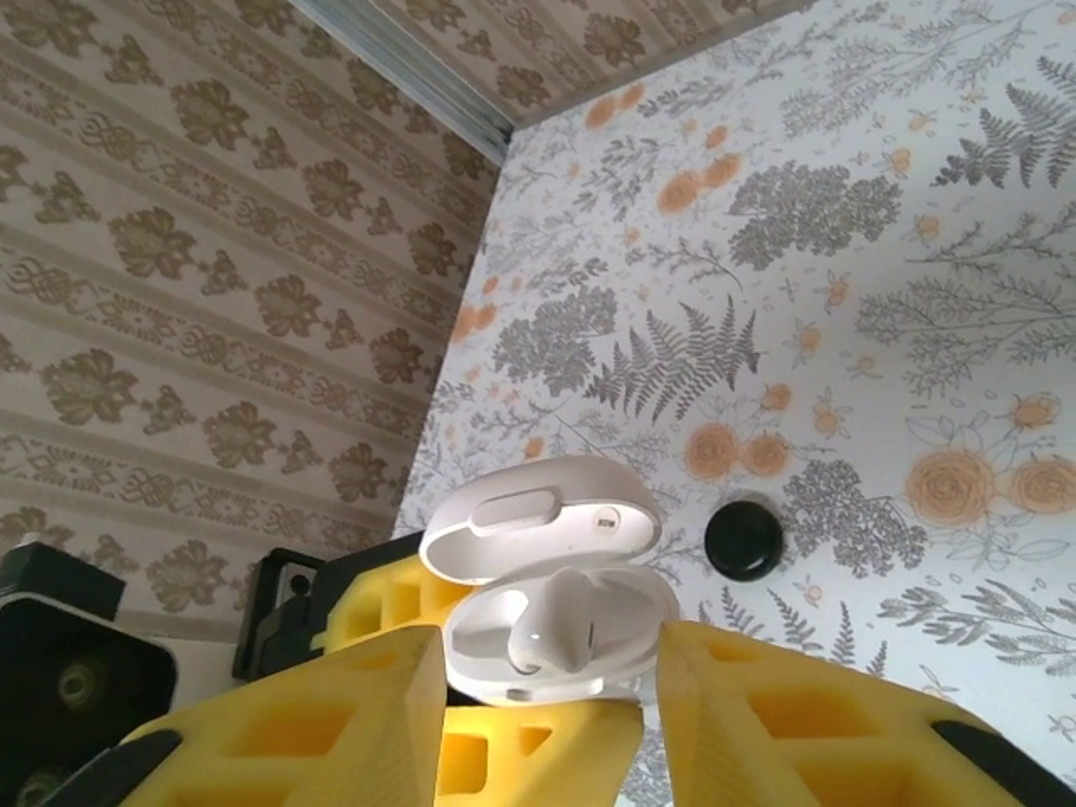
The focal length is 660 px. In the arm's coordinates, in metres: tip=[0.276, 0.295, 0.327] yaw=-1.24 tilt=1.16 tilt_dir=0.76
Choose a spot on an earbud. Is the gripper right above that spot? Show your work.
Earbud: pixel (550, 634)
Where the gripper would land: (647, 670)
Offset right in the picture ~ -0.010 m
Offset up in the picture ~ 0.005 m
Picture right, in the arm's axes = (cos(yaw), sin(yaw)) = (cos(-1.24), sin(-1.24)) = (0.325, -0.946)
Picture up, in the arm's axes = (-sin(yaw), cos(yaw)) = (0.946, 0.325)
Move = offset right * picture right + offset up * picture up = -0.010 * (0.325, -0.946) + 0.005 * (0.946, 0.325) = (0.001, 0.011) m
Target = tip + move = (0.276, 0.295) + (0.001, 0.011) = (0.277, 0.306) m
Length of the move = sqrt(0.001**2 + 0.011**2) = 0.011 m
Lined up (within 0.02 m)? 0.011 < 0.02, so yes
